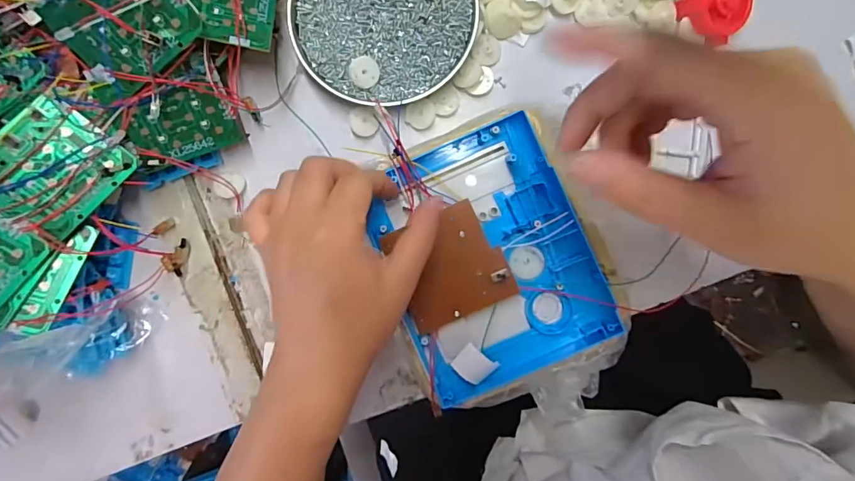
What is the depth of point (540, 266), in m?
0.30
